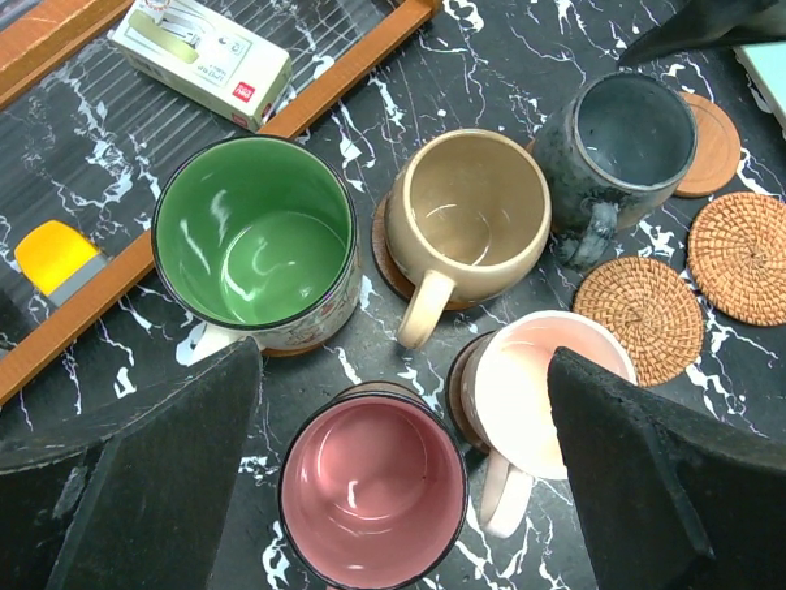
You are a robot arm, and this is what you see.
left/right distance from the fingertips to the wood coaster at (x=716, y=164)
I need it in centimetres. Answer in JSON. Use signs: + is right.
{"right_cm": 24.6}
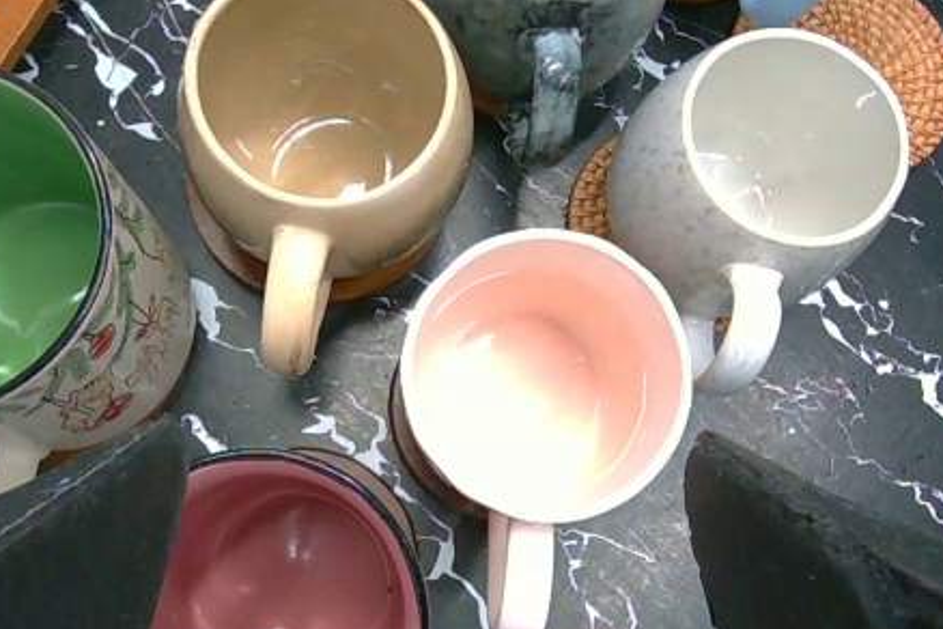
left/right distance from the fingertips to the pale mug at (x=761, y=164)
I need it in centimetres. Answer in JSON. Use signs: + is right.
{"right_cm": 12.7}
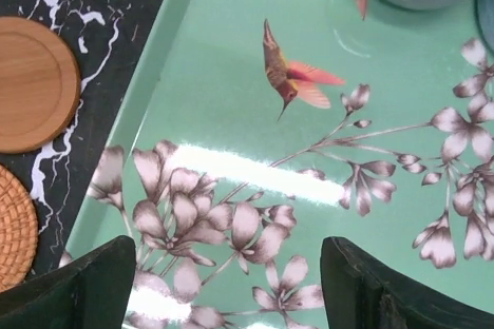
left/right distance from the fingertips to the wood coaster at (x=8, y=76)
I need it in centimetres. Answer in JSON. Positive means right.
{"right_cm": -14.8}
